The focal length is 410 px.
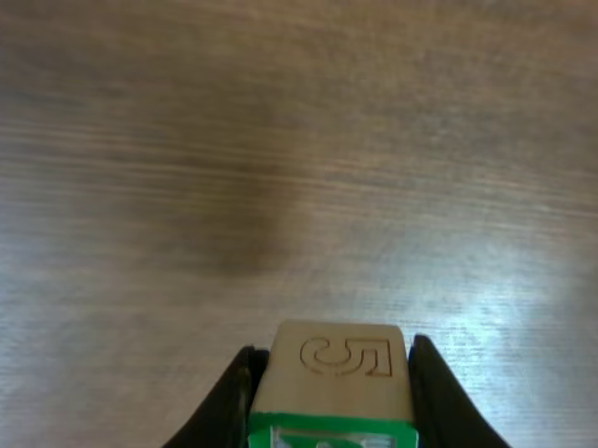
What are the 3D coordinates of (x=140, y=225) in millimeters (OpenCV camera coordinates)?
(-49, 1, 128)

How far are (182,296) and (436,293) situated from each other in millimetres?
89

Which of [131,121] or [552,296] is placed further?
[552,296]

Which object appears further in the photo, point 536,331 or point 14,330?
point 536,331

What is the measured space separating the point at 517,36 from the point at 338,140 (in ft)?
0.22

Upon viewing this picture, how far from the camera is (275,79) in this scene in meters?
0.12

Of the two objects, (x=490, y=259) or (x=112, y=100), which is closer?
(x=112, y=100)

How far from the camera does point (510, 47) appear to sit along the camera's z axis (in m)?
0.13

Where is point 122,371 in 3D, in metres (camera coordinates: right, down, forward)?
(-0.059, 0.050, 0.139)

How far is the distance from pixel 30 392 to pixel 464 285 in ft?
0.50

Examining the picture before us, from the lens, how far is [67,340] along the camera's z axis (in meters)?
0.14

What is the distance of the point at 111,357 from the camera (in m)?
0.14

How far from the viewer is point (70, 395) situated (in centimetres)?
13.9

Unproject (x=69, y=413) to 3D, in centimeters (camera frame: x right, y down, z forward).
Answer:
(-7.8, 6.5, 14.1)

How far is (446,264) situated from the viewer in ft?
0.47

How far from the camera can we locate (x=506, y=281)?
0.481 ft

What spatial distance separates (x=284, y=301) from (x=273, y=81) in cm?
7.2

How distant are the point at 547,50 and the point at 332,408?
130 mm

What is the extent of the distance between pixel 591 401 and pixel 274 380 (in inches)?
6.44

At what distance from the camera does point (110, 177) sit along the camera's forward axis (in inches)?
4.87

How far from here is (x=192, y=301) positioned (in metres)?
0.14
